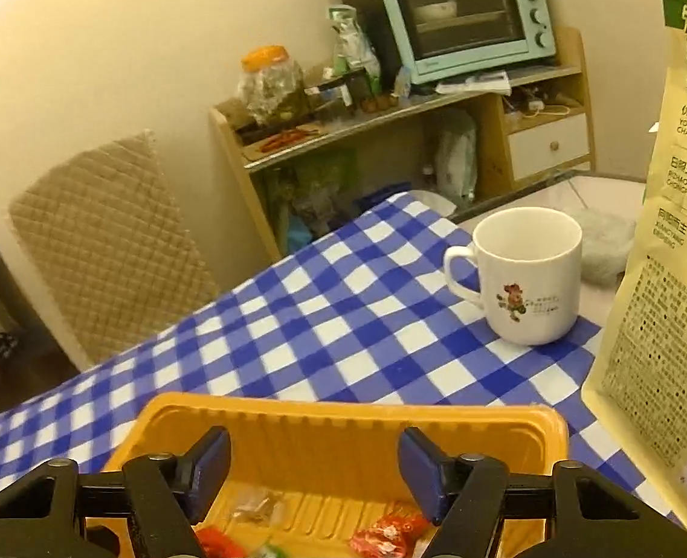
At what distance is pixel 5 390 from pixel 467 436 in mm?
2730

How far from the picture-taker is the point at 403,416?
0.23 meters

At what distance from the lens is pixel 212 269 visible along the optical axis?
1299 mm

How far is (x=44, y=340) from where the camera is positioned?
2343 mm

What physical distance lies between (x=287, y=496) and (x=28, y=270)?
3.996 ft

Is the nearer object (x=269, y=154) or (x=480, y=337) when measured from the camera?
(x=480, y=337)

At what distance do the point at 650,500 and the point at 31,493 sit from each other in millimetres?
290

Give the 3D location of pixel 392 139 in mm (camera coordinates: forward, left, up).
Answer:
(1311, -149, 422)

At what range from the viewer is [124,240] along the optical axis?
102.8 centimetres

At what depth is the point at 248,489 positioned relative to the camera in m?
0.29

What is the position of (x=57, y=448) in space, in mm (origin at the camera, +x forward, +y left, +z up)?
(371, 293, -168)

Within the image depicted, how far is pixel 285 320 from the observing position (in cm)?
44.3

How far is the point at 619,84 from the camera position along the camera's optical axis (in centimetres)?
88.3

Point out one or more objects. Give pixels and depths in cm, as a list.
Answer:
- brown candy (255, 504): 27.5 cm
- white mug (527, 272): 28.8 cm

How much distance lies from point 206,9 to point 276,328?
99.0cm

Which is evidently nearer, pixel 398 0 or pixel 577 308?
pixel 577 308

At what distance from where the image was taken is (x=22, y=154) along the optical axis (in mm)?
972
